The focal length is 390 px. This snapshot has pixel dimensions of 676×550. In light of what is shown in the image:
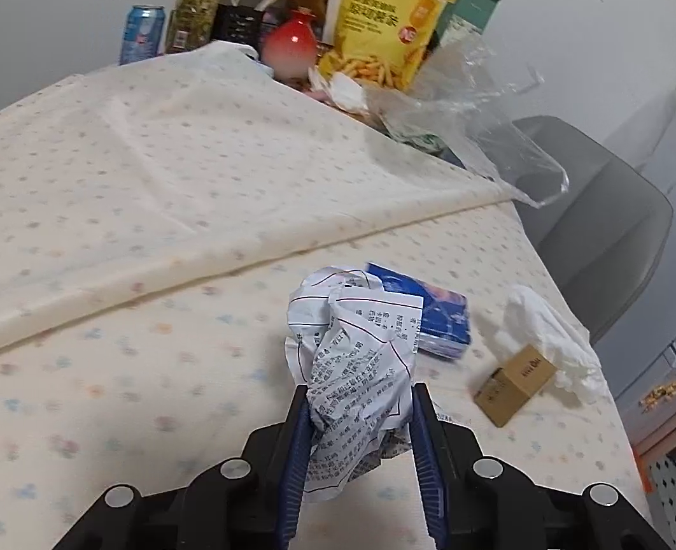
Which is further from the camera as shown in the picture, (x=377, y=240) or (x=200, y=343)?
(x=377, y=240)

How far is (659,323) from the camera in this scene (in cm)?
82.1

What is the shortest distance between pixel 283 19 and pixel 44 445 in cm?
83.9

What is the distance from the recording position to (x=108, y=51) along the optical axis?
2.617 ft

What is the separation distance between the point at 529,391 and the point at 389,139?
0.401 meters

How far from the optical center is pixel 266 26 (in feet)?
2.236

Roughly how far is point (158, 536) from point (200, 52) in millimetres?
471

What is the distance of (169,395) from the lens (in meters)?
0.160

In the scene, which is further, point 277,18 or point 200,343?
point 277,18

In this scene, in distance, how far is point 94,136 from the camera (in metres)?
0.302

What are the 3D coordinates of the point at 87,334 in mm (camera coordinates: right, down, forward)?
(-126, 28, 165)

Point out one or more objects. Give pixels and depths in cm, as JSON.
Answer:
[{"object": "yellow snack bag", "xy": [391, 36], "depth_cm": 62.6}, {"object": "crumpled printed paper", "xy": [353, 361], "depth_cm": 11.8}, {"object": "red vase", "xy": [289, 46], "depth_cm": 60.8}, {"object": "blue can", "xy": [141, 33], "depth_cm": 46.2}]

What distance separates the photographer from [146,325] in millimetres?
183

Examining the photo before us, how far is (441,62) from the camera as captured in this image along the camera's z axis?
1.377 feet

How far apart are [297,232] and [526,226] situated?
64.0cm

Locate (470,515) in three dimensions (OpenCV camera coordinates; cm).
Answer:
(2.6, 4.8, 6.4)

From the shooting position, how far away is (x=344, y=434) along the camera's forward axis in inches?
4.29

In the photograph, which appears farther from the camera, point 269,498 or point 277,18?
point 277,18
